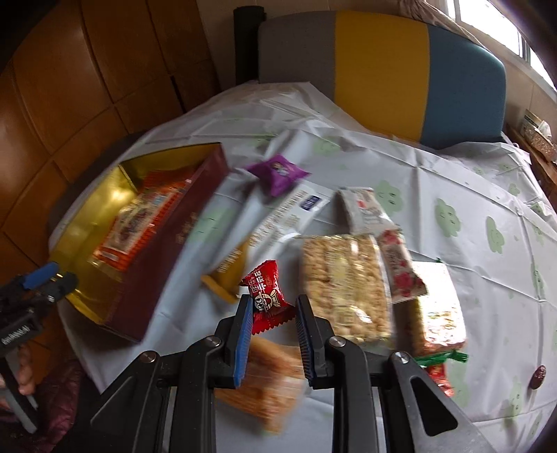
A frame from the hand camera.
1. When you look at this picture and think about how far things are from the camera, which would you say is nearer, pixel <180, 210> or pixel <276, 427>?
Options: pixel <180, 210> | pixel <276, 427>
pixel <276, 427>
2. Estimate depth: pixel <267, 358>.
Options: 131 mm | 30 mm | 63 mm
131 mm
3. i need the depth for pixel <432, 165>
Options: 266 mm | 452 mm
266 mm
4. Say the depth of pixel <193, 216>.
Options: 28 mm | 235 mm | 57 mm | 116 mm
235 mm
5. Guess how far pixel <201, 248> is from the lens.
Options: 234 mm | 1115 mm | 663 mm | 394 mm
234 mm
